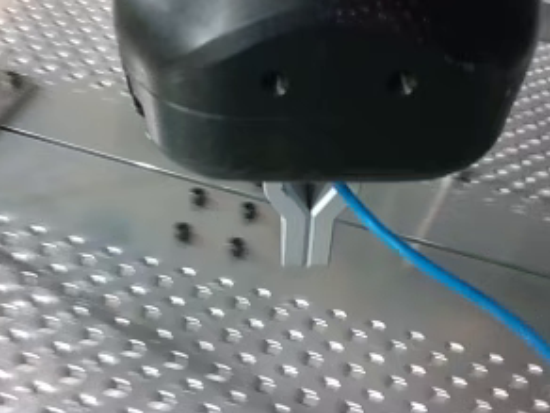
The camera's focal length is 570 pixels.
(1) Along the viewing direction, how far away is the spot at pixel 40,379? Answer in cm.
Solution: It's 23.8cm away.
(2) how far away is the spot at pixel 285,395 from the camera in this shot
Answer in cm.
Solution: 25.3cm from the camera.
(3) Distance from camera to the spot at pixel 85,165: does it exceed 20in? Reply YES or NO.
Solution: NO.
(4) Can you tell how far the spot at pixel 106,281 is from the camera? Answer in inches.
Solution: About 11.0in from the camera.
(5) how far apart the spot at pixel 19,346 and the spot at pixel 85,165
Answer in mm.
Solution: Roughly 123mm.
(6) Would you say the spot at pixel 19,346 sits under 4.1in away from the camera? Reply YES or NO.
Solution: NO.
